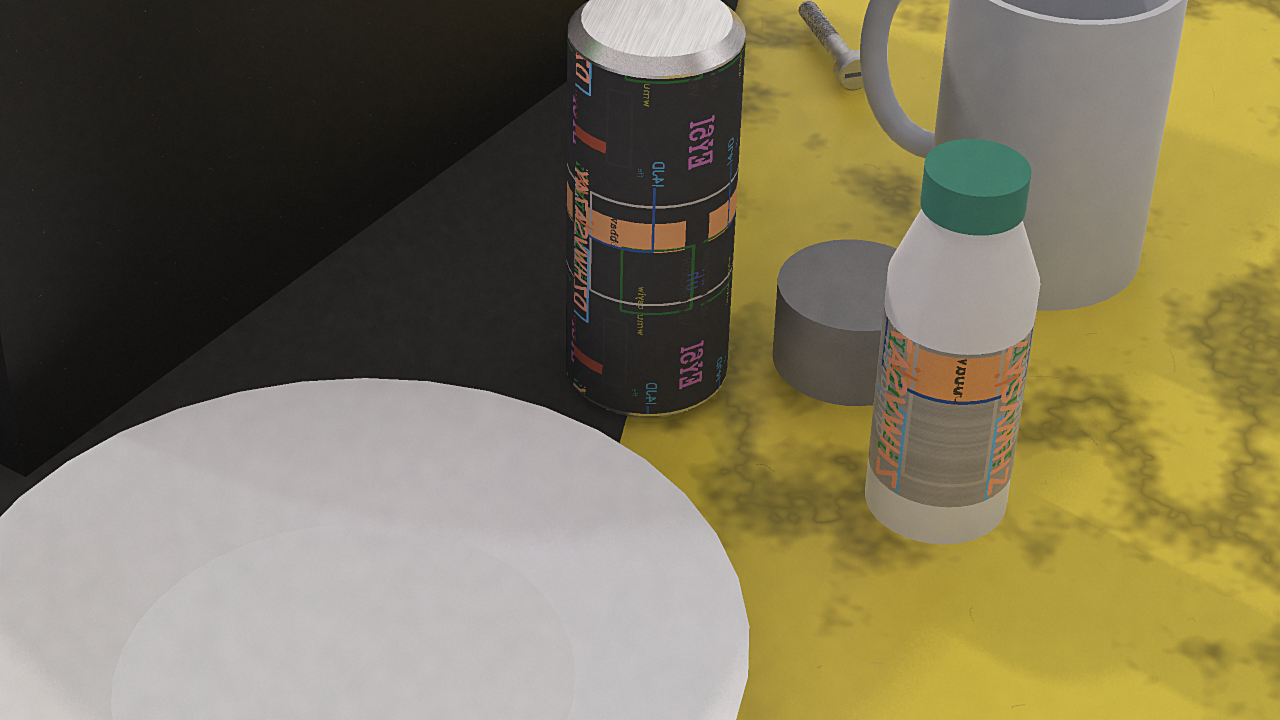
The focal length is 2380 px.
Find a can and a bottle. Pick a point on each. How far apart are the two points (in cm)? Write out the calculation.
Can: pixel (651, 200), depth ≈ 71.4 cm
Bottle: pixel (954, 349), depth ≈ 68.3 cm
Gap in the image plane ≈ 9.7 cm
Depth gap = 71.4 − 68.3 = 3.1 cm
Total distance = √(gap in the image plane² + depth gap²) = √(9.7² + 3.1²) = 10.2 cm
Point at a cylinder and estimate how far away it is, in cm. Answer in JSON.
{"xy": [832, 319], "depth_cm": 76.6}
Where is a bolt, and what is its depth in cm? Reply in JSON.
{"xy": [834, 47], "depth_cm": 94.5}
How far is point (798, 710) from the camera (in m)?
0.67
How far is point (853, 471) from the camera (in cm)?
75.4
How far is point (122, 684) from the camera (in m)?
0.67
